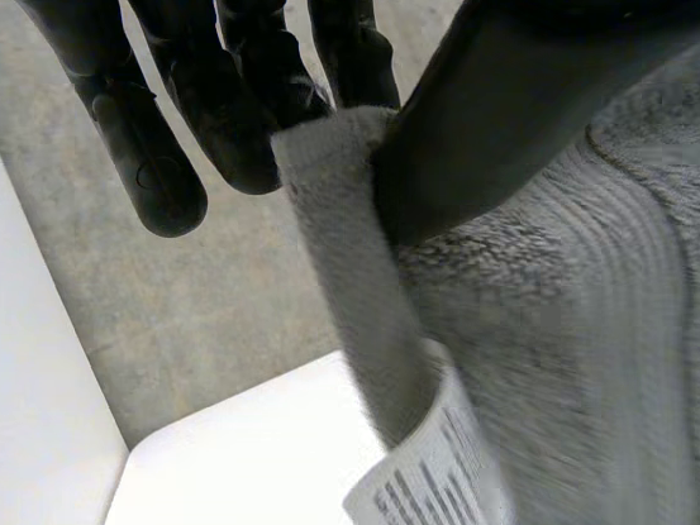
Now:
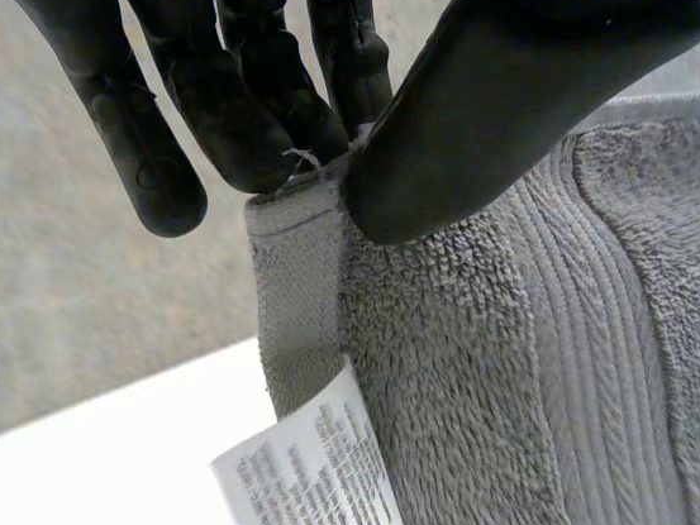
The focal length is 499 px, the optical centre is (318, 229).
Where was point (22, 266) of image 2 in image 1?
[171, 292]
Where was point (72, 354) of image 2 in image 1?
[214, 361]
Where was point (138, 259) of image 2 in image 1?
[259, 279]
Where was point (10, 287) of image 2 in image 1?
[164, 310]
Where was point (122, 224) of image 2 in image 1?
[243, 251]
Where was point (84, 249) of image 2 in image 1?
[216, 275]
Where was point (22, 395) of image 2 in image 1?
[180, 394]
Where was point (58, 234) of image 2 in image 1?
[195, 264]
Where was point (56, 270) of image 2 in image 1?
[196, 293]
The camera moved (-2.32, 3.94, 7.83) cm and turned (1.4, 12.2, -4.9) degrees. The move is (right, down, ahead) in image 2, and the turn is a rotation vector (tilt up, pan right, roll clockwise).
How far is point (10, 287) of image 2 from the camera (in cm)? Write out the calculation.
Match in image 1: (164, 310)
Lens distortion: small
Without the rotation = (164, 310) rotated by (-1.4, -12.2, 4.9) degrees = (29, 311)
Disparity in y = 311 - 287 = 24 px
Pixels from centre = 311 - 229 = 82 px
Depth = (focal length * move down - pixels from centre * move ahead) / disparity = (499 * 3.94 - 82 * 7.83) / 24 = (1966.06 - 642.06) / 24 = 1324 / 24 = 55.2 cm
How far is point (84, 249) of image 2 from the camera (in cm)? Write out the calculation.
Match in image 1: (216, 275)
Lens distortion: small
Without the rotation = (216, 275) rotated by (-1.4, -12.2, 4.9) degrees = (94, 277)
Disparity in y = 277 - 249 = 28 px
Pixels from centre = 277 - 229 = 48 px
Depth = (focal length * move down - pixels from centre * move ahead) / disparity = (499 * 3.94 - 48 * 7.83) / 28 = (1966.06 - 375.84) / 28 = 1590.22 / 28 = 56.8 cm
